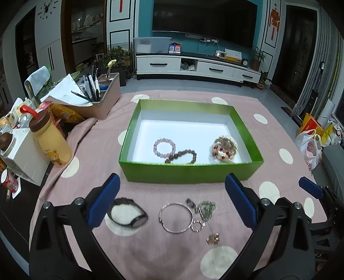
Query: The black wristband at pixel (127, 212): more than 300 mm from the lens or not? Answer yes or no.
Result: No
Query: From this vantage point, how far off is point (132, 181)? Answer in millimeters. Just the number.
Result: 248
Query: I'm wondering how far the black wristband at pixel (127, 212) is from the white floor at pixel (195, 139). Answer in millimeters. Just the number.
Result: 241
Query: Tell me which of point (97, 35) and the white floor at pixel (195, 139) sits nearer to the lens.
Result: white floor at pixel (195, 139)
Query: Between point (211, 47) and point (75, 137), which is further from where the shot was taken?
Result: point (211, 47)
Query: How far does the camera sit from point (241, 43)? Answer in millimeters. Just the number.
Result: 1563
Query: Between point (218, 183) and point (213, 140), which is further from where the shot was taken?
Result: point (213, 140)
